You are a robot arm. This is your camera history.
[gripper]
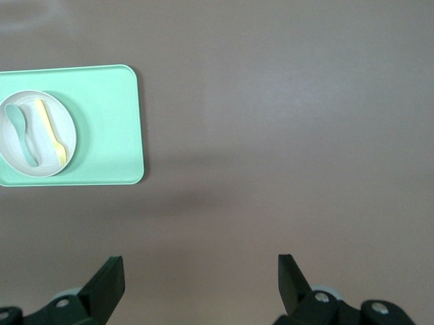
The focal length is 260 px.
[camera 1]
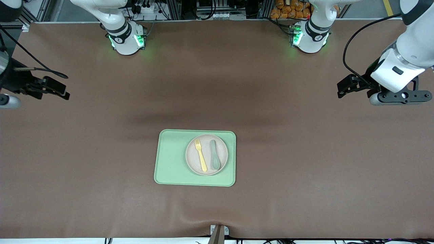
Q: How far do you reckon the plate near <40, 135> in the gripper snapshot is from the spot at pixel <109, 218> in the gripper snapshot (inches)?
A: 9.8 in
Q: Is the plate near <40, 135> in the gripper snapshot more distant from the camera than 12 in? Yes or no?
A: Yes
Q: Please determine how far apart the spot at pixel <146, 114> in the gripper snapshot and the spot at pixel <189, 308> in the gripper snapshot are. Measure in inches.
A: 19.1 in
